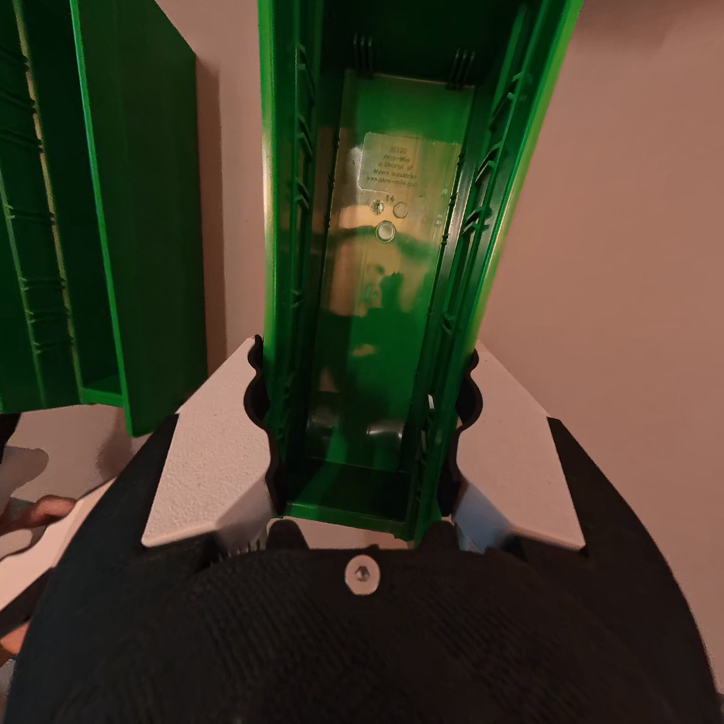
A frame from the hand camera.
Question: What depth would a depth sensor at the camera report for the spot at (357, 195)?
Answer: 0.181 metres

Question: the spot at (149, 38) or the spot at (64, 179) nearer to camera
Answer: the spot at (149, 38)

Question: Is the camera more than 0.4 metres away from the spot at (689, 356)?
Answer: no

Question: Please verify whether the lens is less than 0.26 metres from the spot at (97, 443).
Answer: no

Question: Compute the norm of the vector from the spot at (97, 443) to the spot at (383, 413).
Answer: 0.342 metres

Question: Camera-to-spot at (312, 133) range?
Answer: 0.142 metres

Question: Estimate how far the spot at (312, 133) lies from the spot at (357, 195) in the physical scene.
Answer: 0.045 metres

